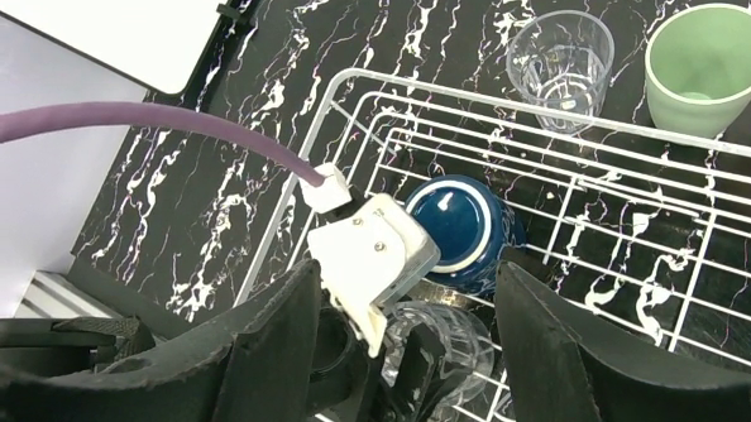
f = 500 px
<question>From the wrist camera's view, if the gripper slides right, is it moving away from or toward the blue cup?</question>
<answer>toward</answer>
<question>Would telling the robot to swing its gripper leftward in the camera frame send it toward it or away from it, with respect to the blue cup?</question>
<answer>away from it</answer>
